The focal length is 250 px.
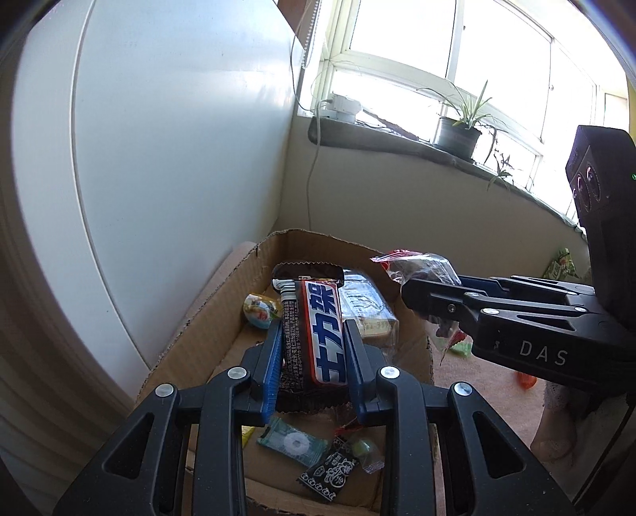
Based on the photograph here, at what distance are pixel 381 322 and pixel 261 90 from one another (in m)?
0.368

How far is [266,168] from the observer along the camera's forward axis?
474mm

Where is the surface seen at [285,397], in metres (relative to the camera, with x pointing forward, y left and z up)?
(0.097, 0.012, -0.059)

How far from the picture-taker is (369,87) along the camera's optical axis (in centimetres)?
108.2

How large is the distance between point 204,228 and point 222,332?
13.2cm

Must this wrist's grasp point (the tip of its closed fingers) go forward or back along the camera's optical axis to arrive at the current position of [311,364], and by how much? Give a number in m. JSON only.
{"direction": "back", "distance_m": 0.032}

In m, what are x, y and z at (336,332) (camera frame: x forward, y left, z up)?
(0.111, -0.011, -0.032)

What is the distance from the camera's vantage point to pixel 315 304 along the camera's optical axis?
4.63 inches

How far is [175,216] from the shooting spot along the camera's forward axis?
0.194 metres

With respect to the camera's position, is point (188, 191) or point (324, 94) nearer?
point (188, 191)

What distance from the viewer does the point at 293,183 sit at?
0.679 meters

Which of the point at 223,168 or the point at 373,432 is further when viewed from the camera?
the point at 223,168

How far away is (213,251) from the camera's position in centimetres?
30.1

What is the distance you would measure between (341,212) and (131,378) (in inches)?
25.88

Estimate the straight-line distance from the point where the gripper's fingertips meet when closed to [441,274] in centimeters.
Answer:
8.8

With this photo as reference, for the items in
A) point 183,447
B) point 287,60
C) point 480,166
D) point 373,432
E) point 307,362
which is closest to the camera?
point 183,447

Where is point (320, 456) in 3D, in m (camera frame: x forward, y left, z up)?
(0.134, -0.005, -0.137)

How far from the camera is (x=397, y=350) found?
225 millimetres

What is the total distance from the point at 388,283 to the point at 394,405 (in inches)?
9.26

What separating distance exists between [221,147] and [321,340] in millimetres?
250

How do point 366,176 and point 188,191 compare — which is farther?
point 366,176

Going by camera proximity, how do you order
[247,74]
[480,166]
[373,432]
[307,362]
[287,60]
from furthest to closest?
[480,166] → [287,60] → [247,74] → [373,432] → [307,362]

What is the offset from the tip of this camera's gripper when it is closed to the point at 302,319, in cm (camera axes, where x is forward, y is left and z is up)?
(-1.8, 0.5, 0.9)

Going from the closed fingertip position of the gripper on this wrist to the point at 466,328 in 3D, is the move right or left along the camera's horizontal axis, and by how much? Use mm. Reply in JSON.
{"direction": "right", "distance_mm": 67}

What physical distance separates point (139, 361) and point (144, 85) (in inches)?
8.08

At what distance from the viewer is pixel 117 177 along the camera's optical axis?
109 millimetres

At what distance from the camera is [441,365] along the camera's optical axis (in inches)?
9.02
